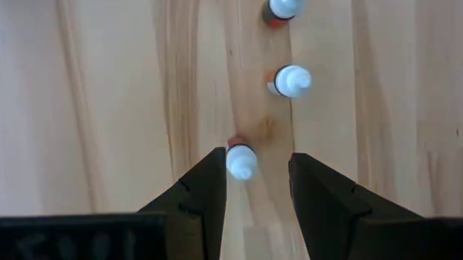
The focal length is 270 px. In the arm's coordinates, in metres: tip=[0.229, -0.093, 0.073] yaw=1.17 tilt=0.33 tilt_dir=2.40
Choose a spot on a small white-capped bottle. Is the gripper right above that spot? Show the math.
Small white-capped bottle: pixel (288, 81)
Going straight down, the gripper lands at: (247, 146)
Error right in the image ≈ 0.020 m
Error up in the image ≈ 0.035 m
Image right, in the arm's axes = (cos(yaw), sin(yaw)) = (cos(1.17), sin(1.17)) = (0.390, 0.921)
Image up, in the arm's axes = (-sin(yaw), cos(yaw)) = (-0.921, 0.390)
Move = error right × image right + error up × image up = 0.020 × (0.390, 0.921) + 0.035 × (-0.921, 0.390) = (-0.024, 0.032) m
New position = tip + move = (0.229, -0.093) + (-0.024, 0.032) = (0.205, -0.061) m
Distance to move = √((-0.024)² + 0.032²) = 0.040 m
Lined up (within 0.02 m)? 0.040 ≥ 0.02, so no
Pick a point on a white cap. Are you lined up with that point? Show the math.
White cap: pixel (240, 158)
Going straight down, the gripper lands at: (247, 146)
Error right in the image ≈ -0.005 m
Error up in the image ≈ -0.005 m
Image right, in the arm's axes = (cos(yaw), sin(yaw)) = (cos(1.17), sin(1.17)) = (0.390, 0.921)
Image up, in the arm's axes = (-sin(yaw), cos(yaw)) = (-0.921, 0.390)
Move = error right × image right + error up × image up = -0.005 × (0.390, 0.921) + (-0.005) × (-0.921, 0.390) = (0.003, -0.007) m
New position = tip + move = (0.229, -0.093) + (0.003, -0.007) = (0.232, -0.100) m
Distance to move = √(0.003² + (-0.007)²) = 0.008 m
Lined up (within 0.02 m)? 0.008 < 0.02, so yes
